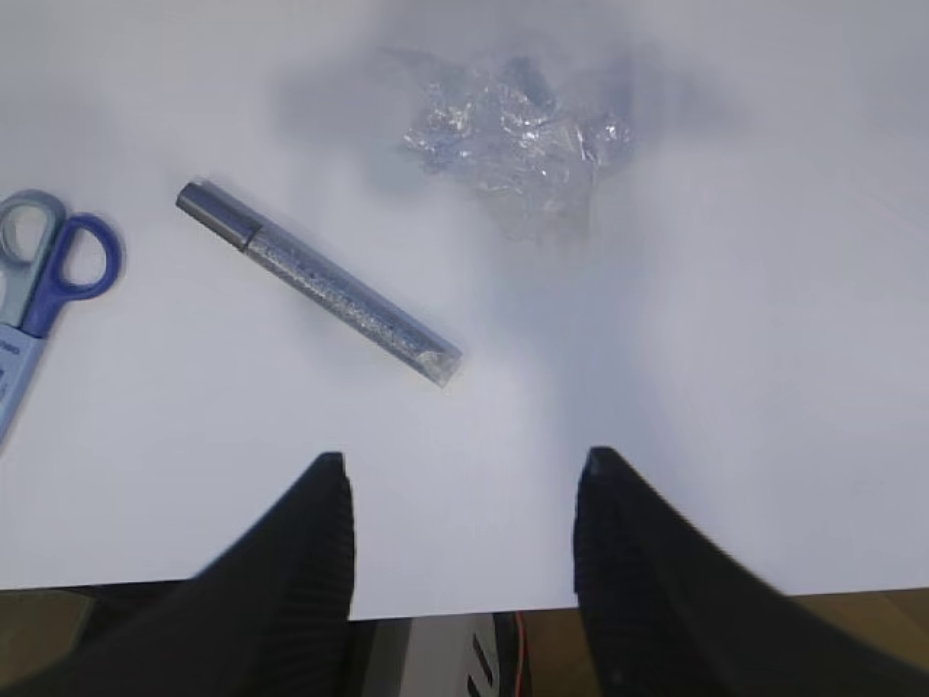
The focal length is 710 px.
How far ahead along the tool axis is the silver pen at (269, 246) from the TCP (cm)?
17.5
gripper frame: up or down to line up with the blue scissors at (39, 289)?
down
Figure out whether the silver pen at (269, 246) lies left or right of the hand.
left
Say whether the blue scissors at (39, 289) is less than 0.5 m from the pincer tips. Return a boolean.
true
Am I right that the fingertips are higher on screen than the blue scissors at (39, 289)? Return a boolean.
false
